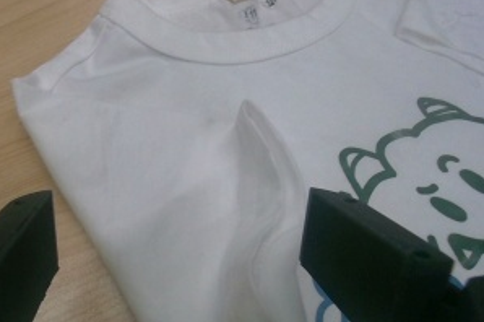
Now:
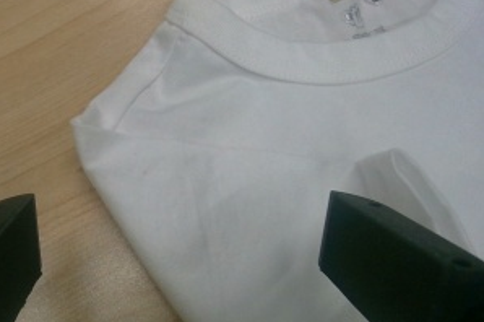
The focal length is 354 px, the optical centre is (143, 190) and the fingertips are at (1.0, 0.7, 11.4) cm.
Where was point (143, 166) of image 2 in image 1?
[67, 117]
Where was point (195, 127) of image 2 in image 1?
[112, 91]
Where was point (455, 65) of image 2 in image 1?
[323, 53]
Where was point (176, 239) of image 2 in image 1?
[82, 166]
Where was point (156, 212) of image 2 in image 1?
[72, 150]
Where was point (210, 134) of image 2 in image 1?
[123, 96]
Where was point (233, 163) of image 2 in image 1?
[137, 117]
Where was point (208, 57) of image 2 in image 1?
[129, 41]
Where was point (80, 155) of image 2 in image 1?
[17, 106]
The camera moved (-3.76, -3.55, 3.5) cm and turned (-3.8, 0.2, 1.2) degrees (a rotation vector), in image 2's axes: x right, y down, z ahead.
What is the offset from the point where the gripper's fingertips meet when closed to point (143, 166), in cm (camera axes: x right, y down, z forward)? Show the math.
In image 1: (67, 117)
Lens distortion: small
Without the rotation = (67, 117) rotated by (3.8, -0.2, -1.2) degrees = (63, 94)
Parallax in x = 63 - 143 = -80 px
Pixels from centre = 63 - 143 = -80 px
Depth = (focal length × move right - pixels from centre × move ahead) / parallax = (354 × (-3.76) - (-80) × 3.5) / (-80) = (-1331.04 - (-280)) / (-80) = -1051.04 / (-80) = 13.1 cm
Right of the camera = (x - centre x) × depth / focal length = (143 - 143) × 13.1 / 354 = 0.0 cm
Down from the camera = (y - centre y) × depth / focal length = (166 - 190) × 13.1 / 354 = -0.9 cm
Offset = (right, down, depth) - fingertips = (0.0, -0.9, 13.1) - (1.0, 0.7, 11.4) = (-1.0, -1.6, 1.7) cm
Would the fingertips close on that exact spot? no
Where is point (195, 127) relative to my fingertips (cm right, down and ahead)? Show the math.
In image 1: (112, 91)
Lens distortion: small
Without the rotation = (112, 91) rotated by (3.8, -0.2, -1.2) degrees = (108, 66)
Parallax in x = 108 - 195 = -87 px
Pixels from centre = 108 - 143 = -35 px
Depth = (focal length × move right - pixels from centre × move ahead) / parallax = (354 × (-3.76) - (-35) × 3.5) / (-87) = (-1331.04 - (-122.5)) / (-87) = -1208.54 / (-87) = 13.9 cm
Right of the camera = (x - centre x) × depth / focal length = (195 - 143) × 13.9 / 354 = 2.0 cm
Down from the camera = (y - centre y) × depth / focal length = (127 - 190) × 13.9 / 354 = -2.5 cm
Offset = (right, down, depth) - fingertips = (2.0, -2.5, 13.9) - (1.0, 0.7, 11.4) = (1.0, -3.2, 2.5) cm
Would the fingertips close on that exact spot? no
